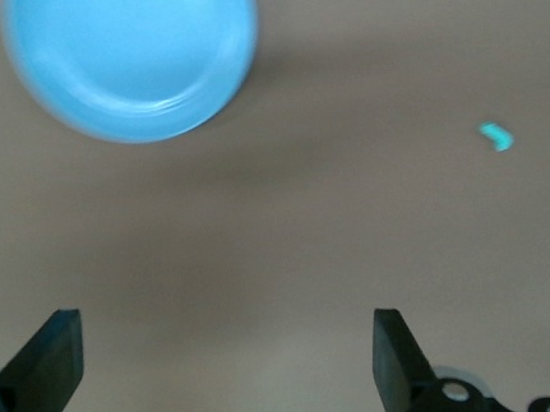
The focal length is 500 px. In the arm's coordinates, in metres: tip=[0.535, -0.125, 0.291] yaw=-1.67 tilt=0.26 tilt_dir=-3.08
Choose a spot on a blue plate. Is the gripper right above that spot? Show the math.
Blue plate: pixel (129, 13)
Where the gripper would land: (233, 96)
Gap right in the picture ≈ -0.084 m
Gap up in the picture ≈ 0.071 m
Picture right, in the arm's axes = (cos(yaw), sin(yaw)) = (cos(-1.67), sin(-1.67)) = (-0.099, -0.995)
Picture up, in the arm's axes = (-sin(yaw), cos(yaw)) = (0.995, -0.099)
Move = gap right × picture right + gap up × picture up = -0.084 × (-0.099, -0.995) + 0.071 × (0.995, -0.099) = (0.079, 0.077) m
Target = tip + move = (0.535, -0.125) + (0.079, 0.077) = (0.614, -0.048) m
Length of the move = √(0.079² + 0.077²) = 0.110 m
Lined up (within 0.02 m)? 0.110 ≥ 0.02, so no
